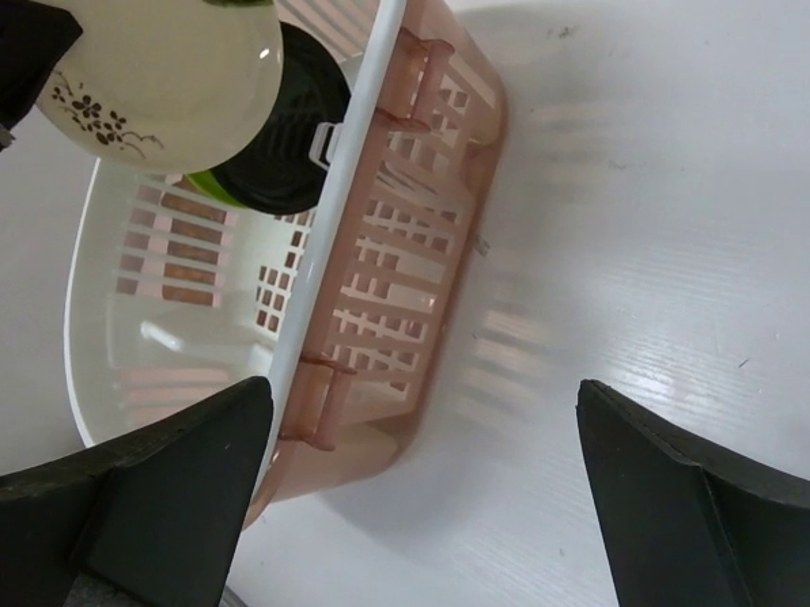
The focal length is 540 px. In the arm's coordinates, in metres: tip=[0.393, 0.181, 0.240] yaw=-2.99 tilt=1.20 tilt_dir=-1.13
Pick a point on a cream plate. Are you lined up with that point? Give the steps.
Cream plate: pixel (166, 87)
Spot straight below the gripper: (650, 422)
Offset right in the picture ≈ -0.206 m
Offset up in the picture ≈ 0.194 m
Picture right, in the arm's axes = (cos(yaw), sin(yaw)) = (cos(-2.99), sin(-2.99)) = (-0.989, -0.151)
Picture up, in the arm's axes = (-sin(yaw), cos(yaw)) = (0.151, -0.989)
Move = offset right × picture right + offset up × picture up = -0.206 × (-0.989, -0.151) + 0.194 × (0.151, -0.989) = (0.233, -0.161) m
Goal = tip + move = (0.393, 0.181) + (0.233, -0.161) = (0.626, 0.020) m
Distance to move = √(0.233² + (-0.161)²) = 0.283 m
Lined up (within 0.02 m)? 0.283 ≥ 0.02, so no
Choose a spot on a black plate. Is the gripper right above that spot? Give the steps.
Black plate: pixel (272, 177)
Spot straight below the gripper: (650, 422)
Offset right in the picture ≈ -0.265 m
Offset up in the picture ≈ 0.205 m
Picture right, in the arm's axes = (cos(yaw), sin(yaw)) = (cos(-2.99), sin(-2.99)) = (-0.989, -0.151)
Picture up, in the arm's axes = (-sin(yaw), cos(yaw)) = (0.151, -0.989)
Move = offset right × picture right + offset up × picture up = -0.265 × (-0.989, -0.151) + 0.205 × (0.151, -0.989) = (0.293, -0.163) m
Goal = tip + move = (0.393, 0.181) + (0.293, -0.163) = (0.686, 0.018) m
Distance to move = √(0.293² + (-0.163)²) = 0.335 m
Lined up (within 0.02 m)? 0.335 ≥ 0.02, so no
